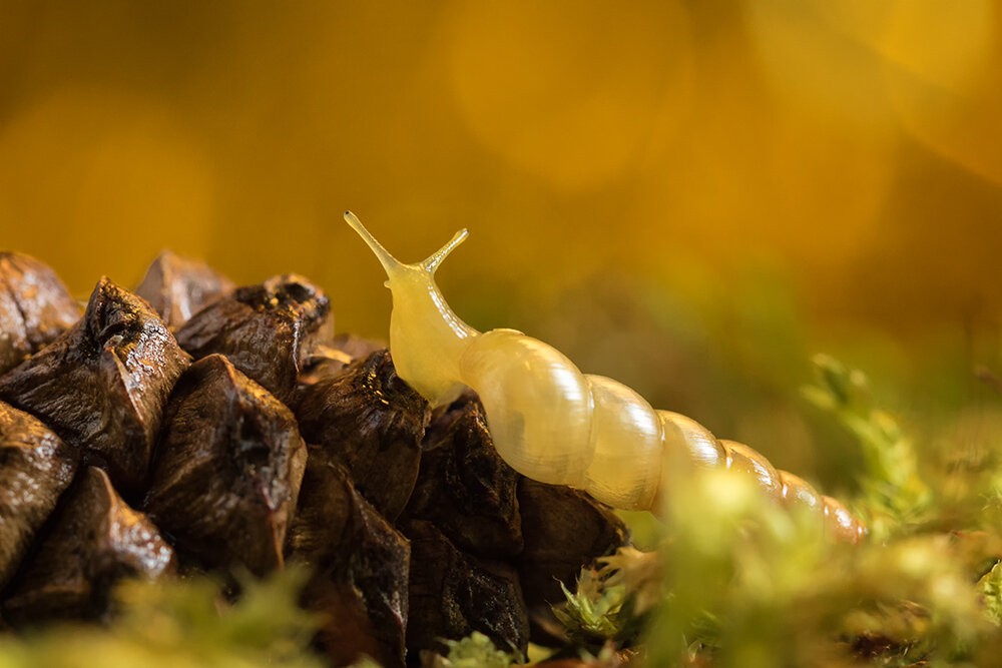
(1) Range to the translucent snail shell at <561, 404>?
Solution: Depth: 3.9 centimeters.
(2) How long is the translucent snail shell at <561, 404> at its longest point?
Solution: around 2.1 centimeters
